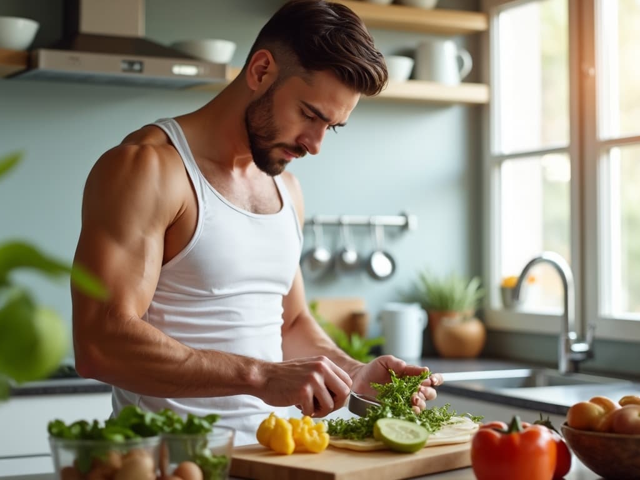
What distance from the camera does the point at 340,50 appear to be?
1865 mm

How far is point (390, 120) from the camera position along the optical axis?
3.87 metres

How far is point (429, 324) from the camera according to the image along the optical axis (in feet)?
12.8

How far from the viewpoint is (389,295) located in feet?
12.7

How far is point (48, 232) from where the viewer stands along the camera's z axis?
3.32m

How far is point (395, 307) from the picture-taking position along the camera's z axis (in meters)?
3.70

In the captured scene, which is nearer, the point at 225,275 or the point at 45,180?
the point at 225,275

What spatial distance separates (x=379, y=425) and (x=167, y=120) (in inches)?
32.4

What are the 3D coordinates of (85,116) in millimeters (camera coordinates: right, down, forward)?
(-840, -443, 3357)

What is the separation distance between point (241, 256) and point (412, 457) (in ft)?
2.05

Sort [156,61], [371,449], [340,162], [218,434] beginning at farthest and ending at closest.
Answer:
[340,162], [156,61], [371,449], [218,434]

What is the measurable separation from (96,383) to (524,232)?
194 centimetres

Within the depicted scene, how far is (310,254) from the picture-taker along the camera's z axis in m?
3.67

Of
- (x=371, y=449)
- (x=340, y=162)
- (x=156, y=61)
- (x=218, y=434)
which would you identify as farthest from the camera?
(x=340, y=162)

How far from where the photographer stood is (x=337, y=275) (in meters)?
3.75

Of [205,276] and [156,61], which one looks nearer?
[205,276]

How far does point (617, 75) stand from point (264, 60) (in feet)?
6.38

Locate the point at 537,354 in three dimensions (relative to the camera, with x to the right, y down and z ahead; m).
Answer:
(0.87, 0.46, 3.74)

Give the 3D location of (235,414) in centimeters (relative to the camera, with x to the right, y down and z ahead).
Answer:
(-17, 36, 192)

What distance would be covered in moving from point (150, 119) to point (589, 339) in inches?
69.8

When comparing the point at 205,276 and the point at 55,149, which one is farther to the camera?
the point at 55,149

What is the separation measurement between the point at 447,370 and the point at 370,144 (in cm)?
100

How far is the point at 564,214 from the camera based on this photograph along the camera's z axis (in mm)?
3724
